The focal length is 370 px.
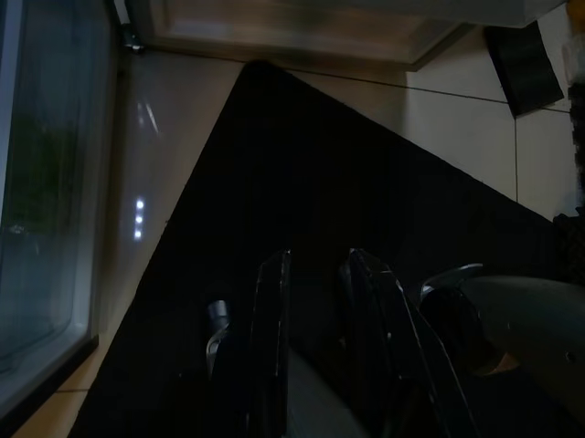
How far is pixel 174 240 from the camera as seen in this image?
610 millimetres

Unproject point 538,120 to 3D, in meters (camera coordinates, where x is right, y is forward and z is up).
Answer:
(0.580, 0.854, 0.228)

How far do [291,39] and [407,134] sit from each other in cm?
29.9

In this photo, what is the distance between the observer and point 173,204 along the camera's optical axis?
0.623m

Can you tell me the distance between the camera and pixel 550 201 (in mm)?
851

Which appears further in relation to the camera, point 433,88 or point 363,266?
point 433,88

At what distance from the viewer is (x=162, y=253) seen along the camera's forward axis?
606mm

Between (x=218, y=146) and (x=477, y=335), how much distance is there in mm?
495

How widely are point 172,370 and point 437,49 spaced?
70.9 centimetres

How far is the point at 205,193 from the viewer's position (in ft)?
2.071

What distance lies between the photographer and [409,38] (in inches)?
25.85

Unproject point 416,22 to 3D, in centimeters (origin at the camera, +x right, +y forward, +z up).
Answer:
(20.6, 60.6, 32.6)

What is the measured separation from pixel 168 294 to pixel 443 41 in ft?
2.048

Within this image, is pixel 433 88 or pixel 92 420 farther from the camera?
pixel 433 88

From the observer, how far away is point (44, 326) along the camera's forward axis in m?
0.424

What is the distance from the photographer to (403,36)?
65.2 centimetres

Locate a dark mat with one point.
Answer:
(302, 182)

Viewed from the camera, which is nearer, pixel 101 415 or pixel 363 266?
pixel 363 266
